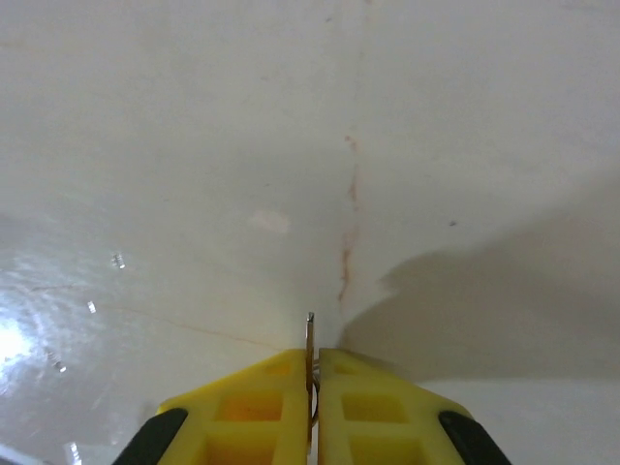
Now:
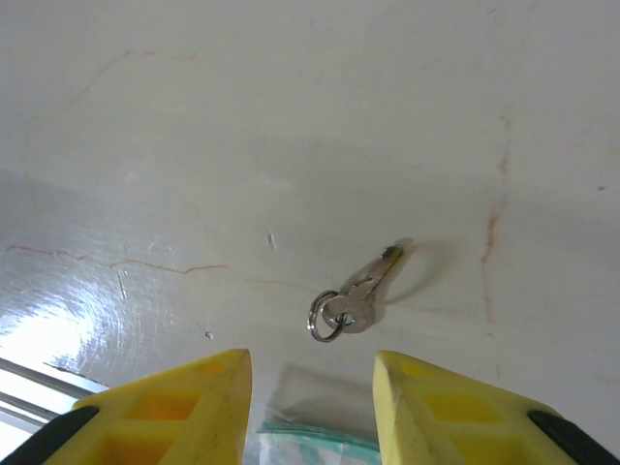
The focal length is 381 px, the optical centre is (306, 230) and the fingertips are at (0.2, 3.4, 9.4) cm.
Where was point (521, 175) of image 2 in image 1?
[372, 204]
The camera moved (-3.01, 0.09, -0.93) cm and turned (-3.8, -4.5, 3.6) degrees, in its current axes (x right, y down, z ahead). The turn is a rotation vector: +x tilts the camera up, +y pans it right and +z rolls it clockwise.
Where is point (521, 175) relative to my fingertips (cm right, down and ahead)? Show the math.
In image 1: (372, 204)
Lens distortion: small
Without the rotation = (372, 204) rotated by (3.8, 4.5, -3.6) degrees = (401, 173)
Parallax in x = 401 - 521 = -120 px
Pixels from centre = 401 - 306 = 95 px
Depth = (focal length * move right - pixels from centre * move ahead) / parallax = (381 * (-3.01) - 95 * (-0.93)) / (-120) = (-1146.81 - (-88.35)) / (-120) = -1058.46 / (-120) = 8.8 cm
Right of the camera = (x - centre x) * depth / focal length = (521 - 306) * 8.8 / 381 = 5.0 cm
Down from the camera = (y - centre y) * depth / focal length = (175 - 230) * 8.8 / 381 = -1.3 cm
Offset = (right, down, depth) - fingertips = (5.0, -1.3, 8.8) - (0.2, 3.4, 9.4) = (4.8, -4.7, -0.6) cm
Is that point where the fingertips would close? no
